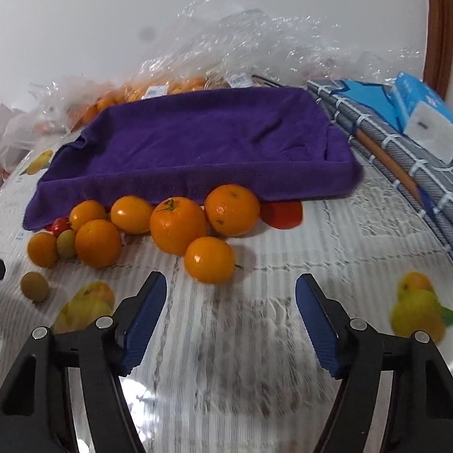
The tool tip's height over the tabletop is 24 millimetres.
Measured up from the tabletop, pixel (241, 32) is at 126 millimetres.
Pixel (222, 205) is 29 millimetres above the tabletop.
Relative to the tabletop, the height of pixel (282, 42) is 105 millimetres.
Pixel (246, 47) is 96 millimetres above the tabletop.
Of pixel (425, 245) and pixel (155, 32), pixel (425, 245) is lower.
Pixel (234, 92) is 39 millimetres above the tabletop.
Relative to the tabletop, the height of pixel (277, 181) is 25 millimetres.
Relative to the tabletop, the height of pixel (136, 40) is 150 millimetres.
